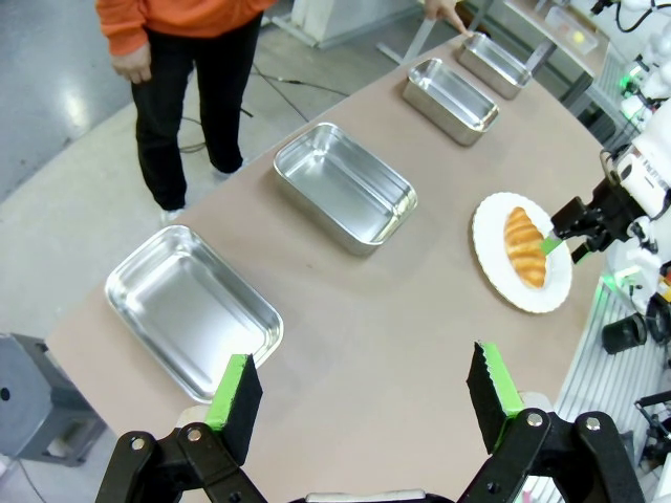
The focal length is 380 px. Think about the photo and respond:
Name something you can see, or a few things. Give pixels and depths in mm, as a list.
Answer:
- plate [557,288]: 581 mm

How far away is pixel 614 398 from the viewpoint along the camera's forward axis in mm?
710

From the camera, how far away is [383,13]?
221.0cm

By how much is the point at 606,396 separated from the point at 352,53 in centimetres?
215.9

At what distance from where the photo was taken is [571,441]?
8.4cm

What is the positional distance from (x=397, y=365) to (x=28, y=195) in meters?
1.681

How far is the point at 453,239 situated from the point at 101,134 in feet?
5.391

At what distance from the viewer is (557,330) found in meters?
0.561

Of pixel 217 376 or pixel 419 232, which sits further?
pixel 419 232

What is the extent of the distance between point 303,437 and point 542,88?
1.036 metres

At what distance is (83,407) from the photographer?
796 millimetres

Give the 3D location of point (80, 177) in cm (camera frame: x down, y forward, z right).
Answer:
(-34.5, 136.8, -110.7)

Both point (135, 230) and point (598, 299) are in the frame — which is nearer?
point (598, 299)

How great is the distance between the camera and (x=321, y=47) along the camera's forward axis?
6.672 ft

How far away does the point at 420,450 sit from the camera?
431mm

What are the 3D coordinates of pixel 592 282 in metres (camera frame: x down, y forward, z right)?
(0.050, 0.634, 0.511)

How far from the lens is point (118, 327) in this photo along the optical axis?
393 millimetres

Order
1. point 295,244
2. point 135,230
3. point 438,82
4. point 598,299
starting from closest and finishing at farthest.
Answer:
point 295,244, point 438,82, point 598,299, point 135,230
